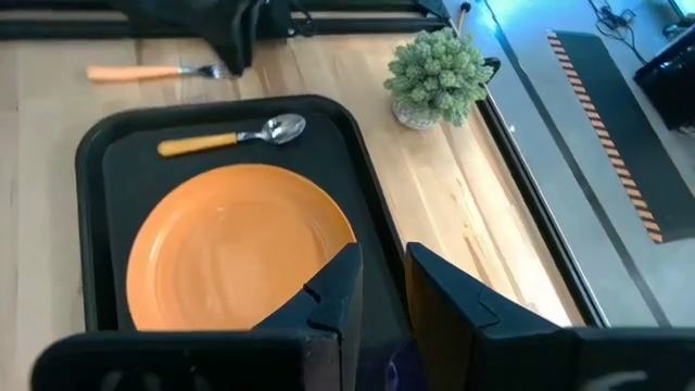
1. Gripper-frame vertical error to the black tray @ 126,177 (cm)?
7.4 down
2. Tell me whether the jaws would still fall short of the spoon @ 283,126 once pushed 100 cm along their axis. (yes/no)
No.
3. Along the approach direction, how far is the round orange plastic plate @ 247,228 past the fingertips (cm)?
29.9
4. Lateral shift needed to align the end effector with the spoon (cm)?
11.3 to the left
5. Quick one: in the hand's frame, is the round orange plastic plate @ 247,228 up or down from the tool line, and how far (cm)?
13.6 down
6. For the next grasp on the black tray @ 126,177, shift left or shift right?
left
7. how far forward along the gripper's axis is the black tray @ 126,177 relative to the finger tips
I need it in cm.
31.3
